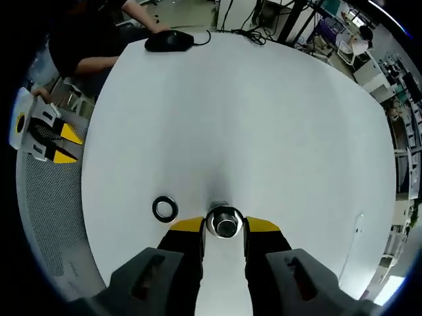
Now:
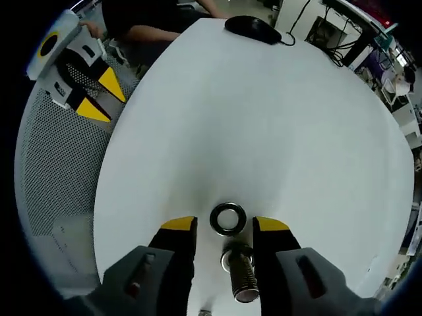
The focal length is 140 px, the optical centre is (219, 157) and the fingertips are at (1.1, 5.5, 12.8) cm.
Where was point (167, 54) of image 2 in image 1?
[105, 90]
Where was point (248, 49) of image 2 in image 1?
[169, 62]
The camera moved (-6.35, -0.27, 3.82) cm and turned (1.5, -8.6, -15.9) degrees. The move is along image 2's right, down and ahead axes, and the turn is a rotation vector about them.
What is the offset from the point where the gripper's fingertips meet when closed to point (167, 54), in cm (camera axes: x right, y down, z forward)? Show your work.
Match in image 1: (105, 90)
Lens distortion: too large to triangulate
Depth by eye ≈ 17.9 cm
Right of the camera ≈ -9.1 cm
Down from the camera ≈ -17.8 cm
Offset = (right, down, depth) − fingertips = (-9.1, -17.8, 17.9) − (1.1, 5.5, 12.8) = (-10.2, -23.3, 5.1) cm
Between the fingers? no
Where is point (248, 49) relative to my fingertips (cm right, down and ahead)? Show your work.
Match in image 1: (169, 62)
Lens distortion: too large to triangulate
Depth by eye ≈ 17.7 cm
Right of the camera ≈ 4.9 cm
Down from the camera ≈ -18.1 cm
Offset = (right, down, depth) − fingertips = (4.9, -18.1, 17.7) − (1.1, 5.5, 12.8) = (3.8, -23.6, 4.9) cm
Between the fingers? no
